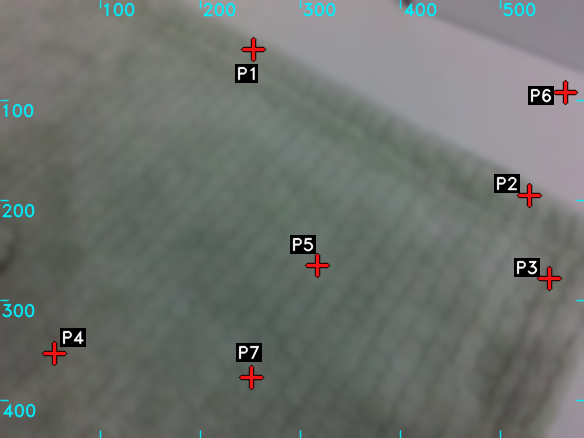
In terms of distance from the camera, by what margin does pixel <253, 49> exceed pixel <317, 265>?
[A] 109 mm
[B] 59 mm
[B]
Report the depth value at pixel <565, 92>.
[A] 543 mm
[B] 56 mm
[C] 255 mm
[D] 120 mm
[C]
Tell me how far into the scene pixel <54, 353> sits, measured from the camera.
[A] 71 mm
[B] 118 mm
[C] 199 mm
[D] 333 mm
[C]
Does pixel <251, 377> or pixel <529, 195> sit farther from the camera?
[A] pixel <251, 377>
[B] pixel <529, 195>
[B]
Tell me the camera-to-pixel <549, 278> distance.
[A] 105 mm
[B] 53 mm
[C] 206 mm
[C]
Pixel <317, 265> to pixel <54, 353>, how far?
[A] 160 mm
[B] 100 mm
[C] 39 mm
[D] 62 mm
[B]
